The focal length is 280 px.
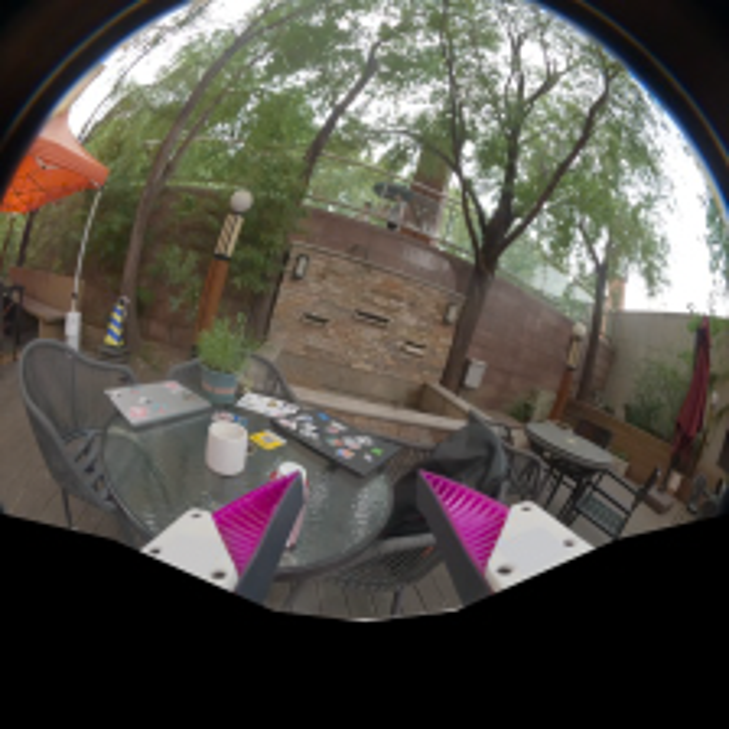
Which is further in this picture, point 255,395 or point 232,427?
point 255,395

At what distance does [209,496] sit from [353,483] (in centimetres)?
35.3

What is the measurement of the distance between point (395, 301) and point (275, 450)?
11.058ft

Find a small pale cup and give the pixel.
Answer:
(226,447)

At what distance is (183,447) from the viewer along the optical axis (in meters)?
0.554

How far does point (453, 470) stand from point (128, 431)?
0.905 meters

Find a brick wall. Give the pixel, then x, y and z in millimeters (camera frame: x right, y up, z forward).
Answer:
(366, 320), at (-3, 569, 3799)

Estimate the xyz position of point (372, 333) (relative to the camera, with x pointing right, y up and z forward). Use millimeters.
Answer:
(85, 398, 3852)

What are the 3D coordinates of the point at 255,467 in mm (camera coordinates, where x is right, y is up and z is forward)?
(-261, -245, 602)

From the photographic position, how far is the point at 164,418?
23.81 inches

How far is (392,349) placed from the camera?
3.950 metres

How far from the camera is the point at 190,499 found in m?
0.407

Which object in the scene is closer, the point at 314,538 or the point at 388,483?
the point at 314,538

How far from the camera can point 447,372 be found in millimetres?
4164

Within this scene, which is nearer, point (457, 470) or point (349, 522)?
point (349, 522)

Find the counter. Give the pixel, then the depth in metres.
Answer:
[170, 467], 0.466 metres

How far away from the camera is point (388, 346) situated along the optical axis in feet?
12.894

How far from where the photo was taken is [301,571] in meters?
0.353

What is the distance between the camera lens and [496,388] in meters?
4.528

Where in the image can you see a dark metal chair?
[73,424]

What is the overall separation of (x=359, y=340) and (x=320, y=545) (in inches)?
136.45
